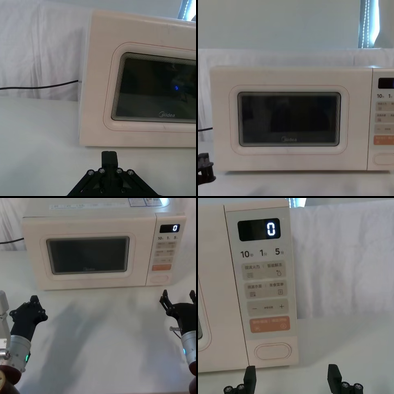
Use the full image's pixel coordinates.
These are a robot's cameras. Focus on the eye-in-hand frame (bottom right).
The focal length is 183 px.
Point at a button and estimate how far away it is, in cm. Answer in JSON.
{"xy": [272, 351], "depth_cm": 28.2}
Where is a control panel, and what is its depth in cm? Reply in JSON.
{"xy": [263, 286], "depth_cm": 24.9}
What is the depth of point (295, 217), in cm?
50.2
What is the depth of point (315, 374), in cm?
29.0
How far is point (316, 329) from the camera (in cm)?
43.7
